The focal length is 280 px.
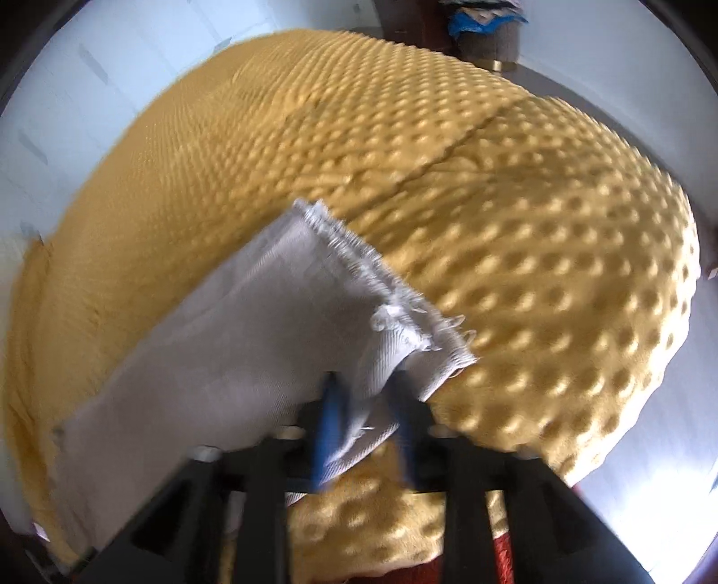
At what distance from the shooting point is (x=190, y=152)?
332 millimetres

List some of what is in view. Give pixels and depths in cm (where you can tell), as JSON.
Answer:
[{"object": "frayed leg hem", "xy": [382, 287]}, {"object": "bedspread", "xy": [515, 224], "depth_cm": 14.7}]

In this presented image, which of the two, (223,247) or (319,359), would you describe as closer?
(319,359)

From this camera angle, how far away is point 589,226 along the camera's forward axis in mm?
127

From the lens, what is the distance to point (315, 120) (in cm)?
25.2

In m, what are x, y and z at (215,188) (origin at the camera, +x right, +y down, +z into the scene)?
(-0.163, -0.133, 0.261)

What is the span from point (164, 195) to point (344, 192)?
12.22 inches

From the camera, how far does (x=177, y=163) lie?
0.337m

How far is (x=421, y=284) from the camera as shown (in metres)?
0.156

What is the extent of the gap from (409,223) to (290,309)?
0.307 ft

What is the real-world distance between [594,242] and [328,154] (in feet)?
0.742

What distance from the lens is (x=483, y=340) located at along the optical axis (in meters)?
0.135

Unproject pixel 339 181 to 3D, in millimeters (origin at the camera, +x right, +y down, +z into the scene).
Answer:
(-17, -103, 211)

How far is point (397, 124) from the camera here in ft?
0.712

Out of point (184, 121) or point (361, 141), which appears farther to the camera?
point (184, 121)

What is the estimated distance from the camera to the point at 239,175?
25.4cm

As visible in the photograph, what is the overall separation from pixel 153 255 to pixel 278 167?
0.190 metres
